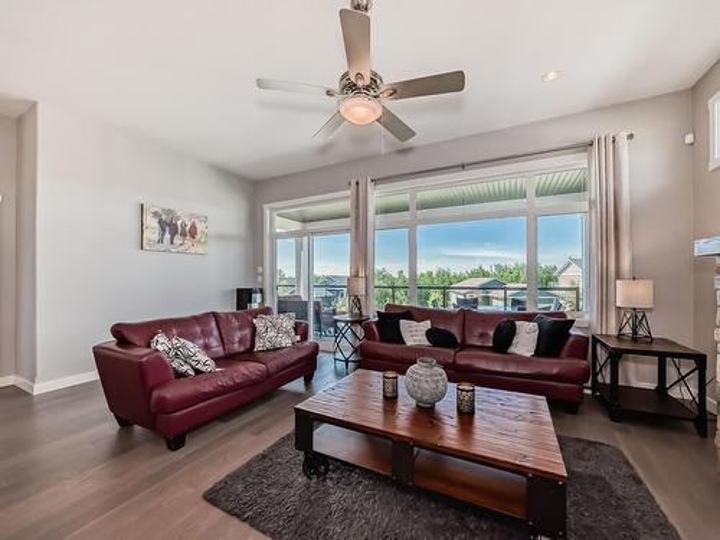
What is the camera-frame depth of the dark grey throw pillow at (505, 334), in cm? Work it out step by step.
Opposite edges: (509, 319), (498, 352)
Real span across the line of sight ≈ 36.5 cm
Span in pixels = √((509 − 498)² + (352 − 319)²) = 35 px
Focal length ≈ 320 px
Depth = focal length × real span / span in pixels = 320 × 36.5 / 35 = 333.7 cm
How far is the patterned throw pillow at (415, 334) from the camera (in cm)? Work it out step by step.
Opposite edges: (400, 327), (430, 327)
Real span across the line of sight ≈ 36.2 cm
Span in pixels = 430 − 400 = 30 px
Depth = focal length × real span / span in pixels = 320 × 36.2 / 30 = 386.1 cm
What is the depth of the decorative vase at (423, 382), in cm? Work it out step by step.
Opposite edges: (426, 357), (426, 408)
Real span across the line of sight ≈ 31.7 cm
Span in pixels = 408 − 357 = 51 px
Depth = focal length × real span / span in pixels = 320 × 31.7 / 51 = 198.9 cm
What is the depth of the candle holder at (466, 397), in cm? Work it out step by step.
Opposite edges: (465, 382), (465, 414)
Real span across the line of sight ≈ 19.6 cm
Span in pixels = 414 − 382 = 32 px
Depth = focal length × real span / span in pixels = 320 × 19.6 / 32 = 196.0 cm
